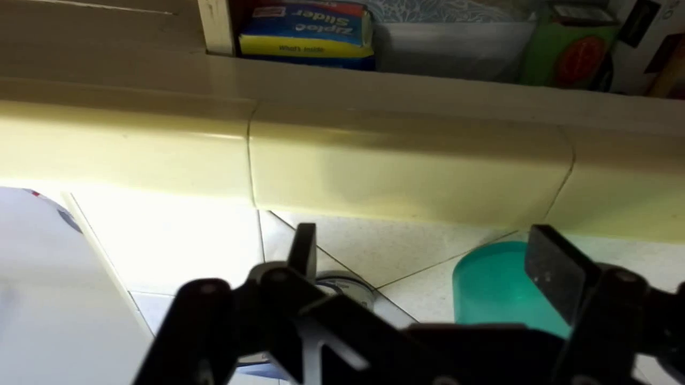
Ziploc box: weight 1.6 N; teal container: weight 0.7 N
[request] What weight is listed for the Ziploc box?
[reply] 1.6 N
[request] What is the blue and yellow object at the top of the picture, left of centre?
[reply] It is a box of Ziploc slider bags.
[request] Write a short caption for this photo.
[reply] Robot gripper over a tiled kitchen surface
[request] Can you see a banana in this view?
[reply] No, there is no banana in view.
[request] So is the point at 592,247 further from the camera than 100mm, would you say?
[reply] Yep
